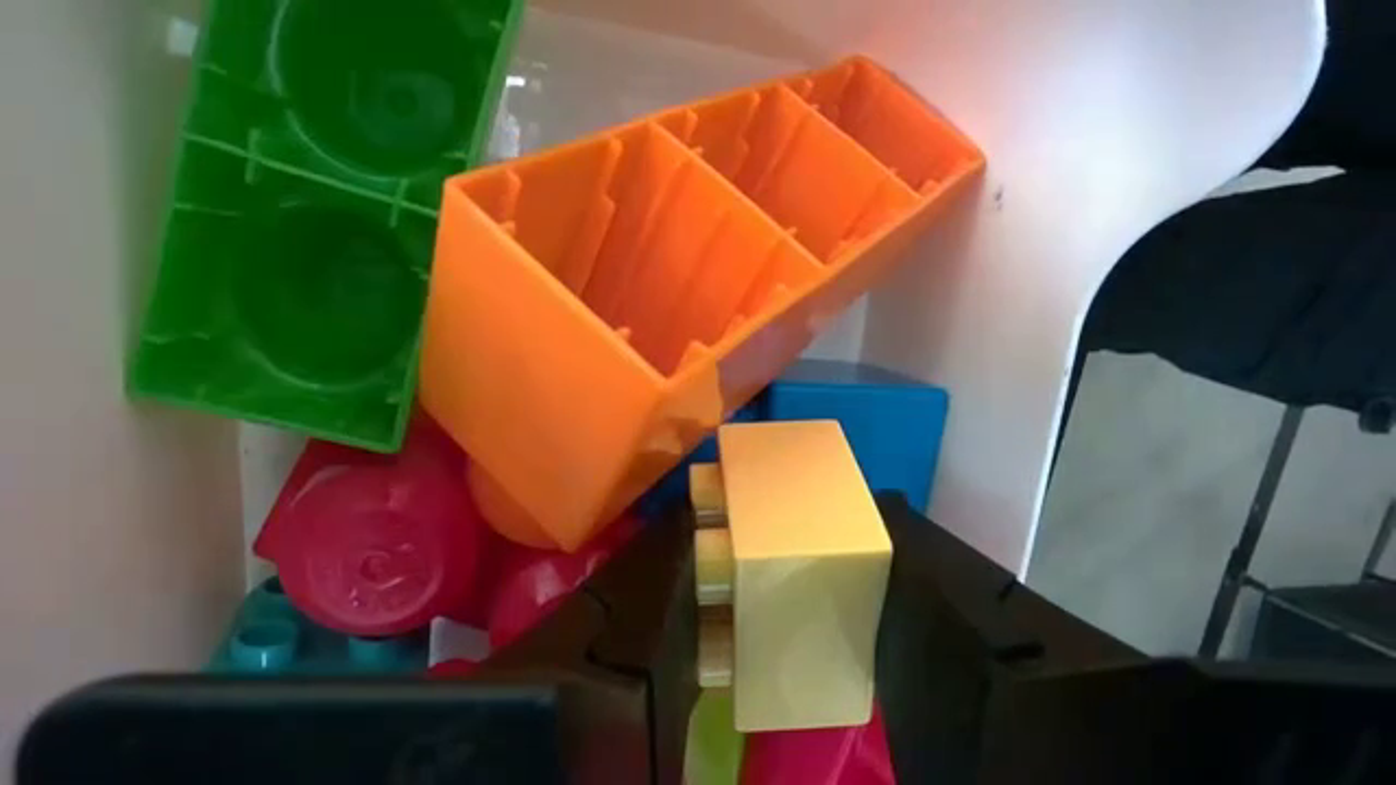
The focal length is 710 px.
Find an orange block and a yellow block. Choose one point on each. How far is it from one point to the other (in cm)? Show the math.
Orange block: at (657, 251), depth ≈ 8.5 cm
Yellow block: at (812, 544), depth ≈ 8.2 cm
Difference in the image plane ≈ 3.9 cm
Depth difference = 8.5 - 8.2 = 0.3 cm
Distance = sqrt(difference in the image plane^2 + depth difference^2) = sqrt(3.9^2 + 0.3^2) = 3.9 cm
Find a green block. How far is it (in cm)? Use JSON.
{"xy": [273, 145], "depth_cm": 8.6}
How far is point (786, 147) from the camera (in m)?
0.101
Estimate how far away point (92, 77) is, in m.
0.105
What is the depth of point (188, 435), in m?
0.121
